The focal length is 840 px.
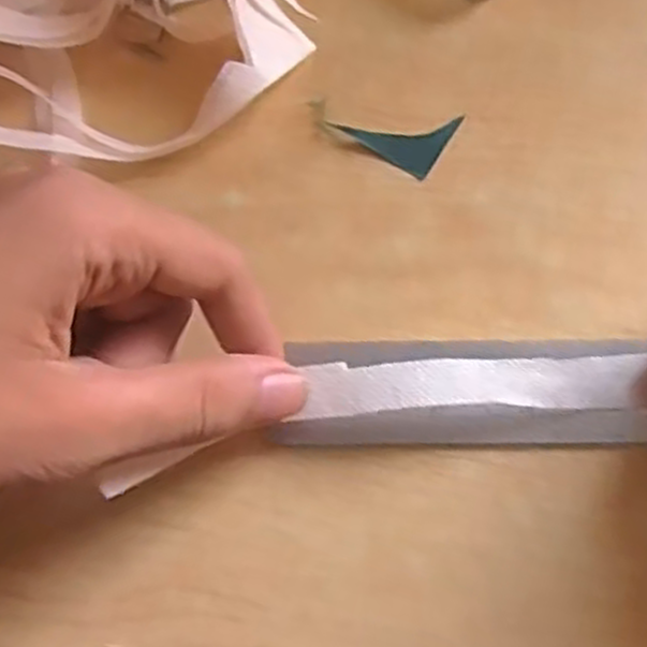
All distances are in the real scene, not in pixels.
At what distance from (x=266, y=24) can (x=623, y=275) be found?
5.20 inches

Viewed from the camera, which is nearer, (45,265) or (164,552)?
(45,265)

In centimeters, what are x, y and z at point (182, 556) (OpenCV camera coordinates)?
(-3.7, 6.4, 24.2)

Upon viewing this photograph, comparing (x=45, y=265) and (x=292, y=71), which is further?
(x=292, y=71)

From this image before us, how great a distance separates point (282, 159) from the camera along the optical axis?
0.262m

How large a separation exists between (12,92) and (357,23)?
0.110 metres

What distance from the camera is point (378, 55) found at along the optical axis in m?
0.265

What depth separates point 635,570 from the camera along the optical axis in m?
0.221

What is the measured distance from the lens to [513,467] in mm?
231

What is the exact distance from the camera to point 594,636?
21.9 centimetres

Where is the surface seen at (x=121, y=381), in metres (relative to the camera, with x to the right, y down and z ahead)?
(-0.044, 0.013, 0.195)

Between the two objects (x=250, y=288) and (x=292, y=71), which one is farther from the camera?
(x=292, y=71)

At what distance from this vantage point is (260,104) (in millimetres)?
263

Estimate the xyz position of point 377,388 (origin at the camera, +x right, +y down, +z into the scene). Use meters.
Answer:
(0.015, 0.017, 0.228)

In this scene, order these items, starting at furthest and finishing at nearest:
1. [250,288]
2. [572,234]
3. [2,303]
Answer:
[572,234]
[250,288]
[2,303]

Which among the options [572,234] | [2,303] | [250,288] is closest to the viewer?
[2,303]

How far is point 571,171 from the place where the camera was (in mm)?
247

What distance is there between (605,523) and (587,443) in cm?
2.2

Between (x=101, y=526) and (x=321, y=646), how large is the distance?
0.069 m

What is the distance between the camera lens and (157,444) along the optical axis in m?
0.199

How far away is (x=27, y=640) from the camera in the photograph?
0.800 feet

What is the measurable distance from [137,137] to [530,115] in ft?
0.404

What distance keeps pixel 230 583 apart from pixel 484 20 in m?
0.186
